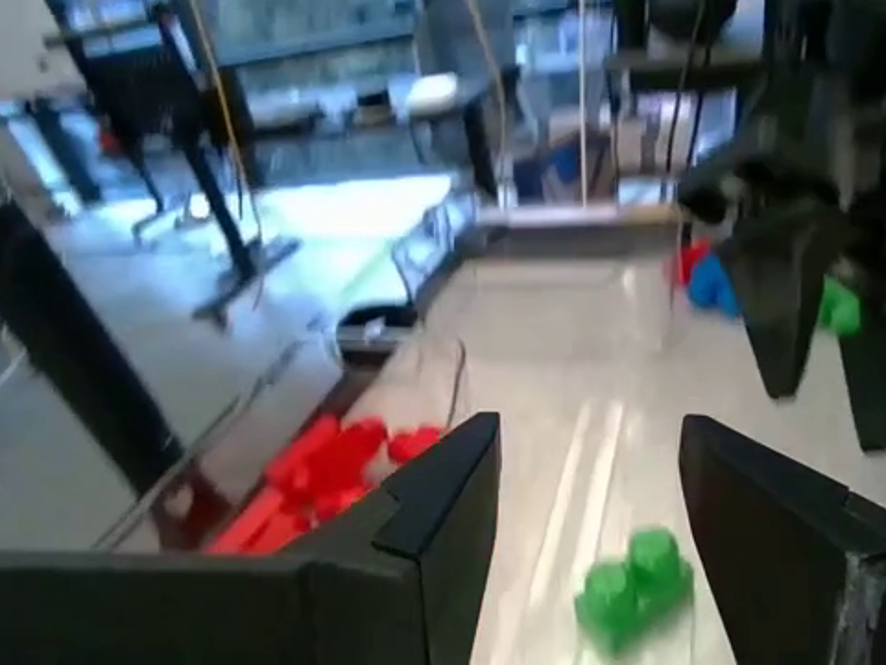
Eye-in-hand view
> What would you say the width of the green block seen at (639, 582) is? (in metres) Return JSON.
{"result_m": 0.045}
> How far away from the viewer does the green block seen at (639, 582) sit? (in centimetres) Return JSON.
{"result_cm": 31.6}
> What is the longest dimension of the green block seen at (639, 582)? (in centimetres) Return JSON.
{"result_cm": 6.6}
